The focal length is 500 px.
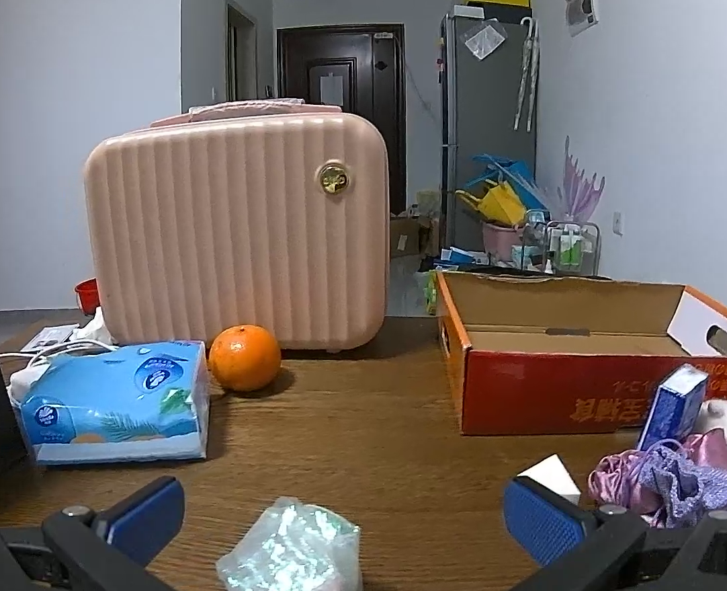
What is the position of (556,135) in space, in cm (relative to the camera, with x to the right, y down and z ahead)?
(104.6, -89.2, 251.1)

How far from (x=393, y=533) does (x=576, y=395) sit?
0.177 metres

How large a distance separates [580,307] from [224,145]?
430 millimetres

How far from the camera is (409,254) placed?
165.68 inches

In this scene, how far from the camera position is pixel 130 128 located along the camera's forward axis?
248.3 centimetres

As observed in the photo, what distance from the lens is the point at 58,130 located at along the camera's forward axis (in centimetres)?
247.5

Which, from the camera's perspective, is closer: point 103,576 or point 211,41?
point 103,576

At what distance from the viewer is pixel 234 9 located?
320.9cm

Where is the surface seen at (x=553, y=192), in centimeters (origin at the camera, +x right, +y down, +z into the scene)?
(103.2, -57.9, 257.3)

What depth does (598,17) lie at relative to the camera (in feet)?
5.792

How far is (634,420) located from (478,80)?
9.356 ft

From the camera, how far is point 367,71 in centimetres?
443.6

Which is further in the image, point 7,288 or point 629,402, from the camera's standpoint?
point 7,288

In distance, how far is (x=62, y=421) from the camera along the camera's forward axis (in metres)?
0.296

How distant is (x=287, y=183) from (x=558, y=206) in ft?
7.801

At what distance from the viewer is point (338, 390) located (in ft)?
1.439

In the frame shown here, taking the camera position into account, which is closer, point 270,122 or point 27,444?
point 27,444
